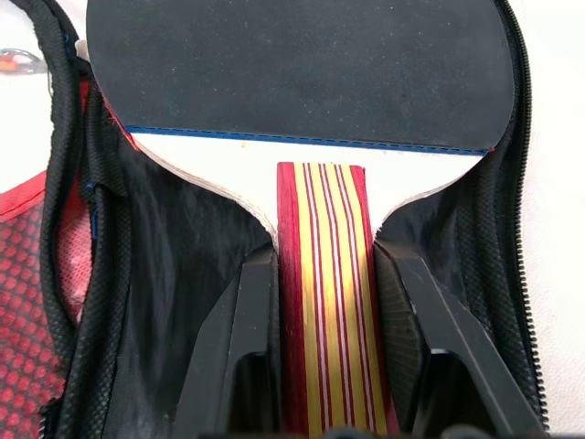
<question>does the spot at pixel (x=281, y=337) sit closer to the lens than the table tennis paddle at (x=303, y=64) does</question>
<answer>Yep.</answer>
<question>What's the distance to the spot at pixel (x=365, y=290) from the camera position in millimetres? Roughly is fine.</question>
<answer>The spot at pixel (x=365, y=290) appears at a camera distance of 84 mm.</answer>
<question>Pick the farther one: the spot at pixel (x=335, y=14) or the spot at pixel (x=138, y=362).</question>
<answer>Seen from the camera, of the spot at pixel (x=335, y=14) and the spot at pixel (x=138, y=362) the further one is the spot at pixel (x=335, y=14).</answer>
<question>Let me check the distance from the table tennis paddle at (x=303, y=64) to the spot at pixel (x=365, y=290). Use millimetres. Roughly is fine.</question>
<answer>The table tennis paddle at (x=303, y=64) and the spot at pixel (x=365, y=290) sit about 78 mm from each other.</answer>
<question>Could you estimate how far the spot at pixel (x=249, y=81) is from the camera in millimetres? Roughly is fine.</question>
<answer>From the look of it, the spot at pixel (x=249, y=81) is 113 mm from the camera.</answer>
